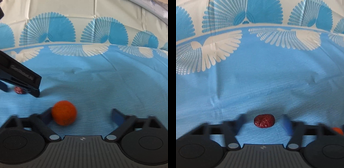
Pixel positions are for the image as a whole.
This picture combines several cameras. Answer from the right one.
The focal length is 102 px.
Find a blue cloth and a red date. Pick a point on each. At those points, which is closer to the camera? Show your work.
Blue cloth: pixel (267, 82), depth ≈ 19.3 cm
Red date: pixel (264, 121), depth ≈ 14.5 cm
Depths: 14.5 < 19.3
Closer to the camera: red date
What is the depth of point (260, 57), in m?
0.228
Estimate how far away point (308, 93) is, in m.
0.184
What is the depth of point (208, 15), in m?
0.206
